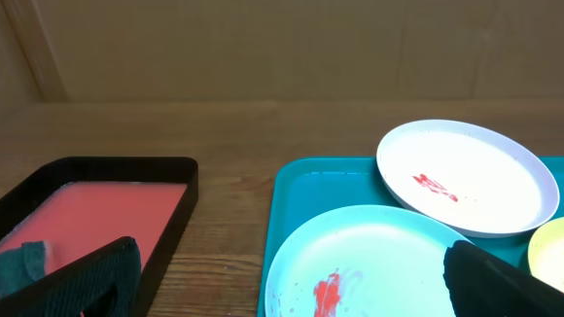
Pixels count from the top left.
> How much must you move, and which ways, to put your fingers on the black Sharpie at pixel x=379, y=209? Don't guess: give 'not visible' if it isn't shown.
not visible
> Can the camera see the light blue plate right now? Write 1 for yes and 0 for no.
1
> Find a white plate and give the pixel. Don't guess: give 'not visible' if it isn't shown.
x=467, y=175
